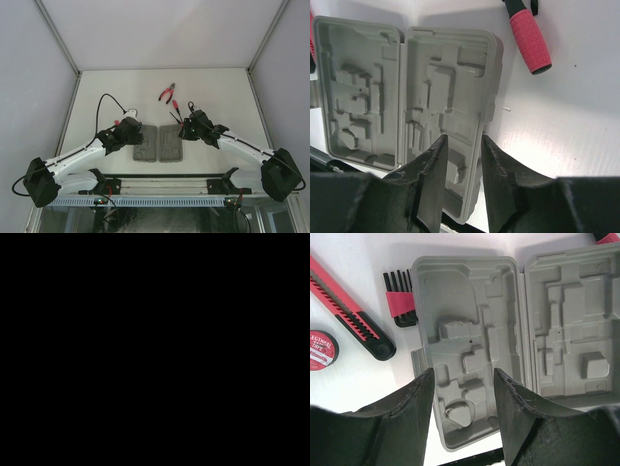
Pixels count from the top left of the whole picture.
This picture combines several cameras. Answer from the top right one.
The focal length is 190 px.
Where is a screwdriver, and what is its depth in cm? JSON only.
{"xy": [529, 34], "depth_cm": 16.3}
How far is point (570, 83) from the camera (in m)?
0.176
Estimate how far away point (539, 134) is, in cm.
19.9
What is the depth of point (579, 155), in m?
0.187
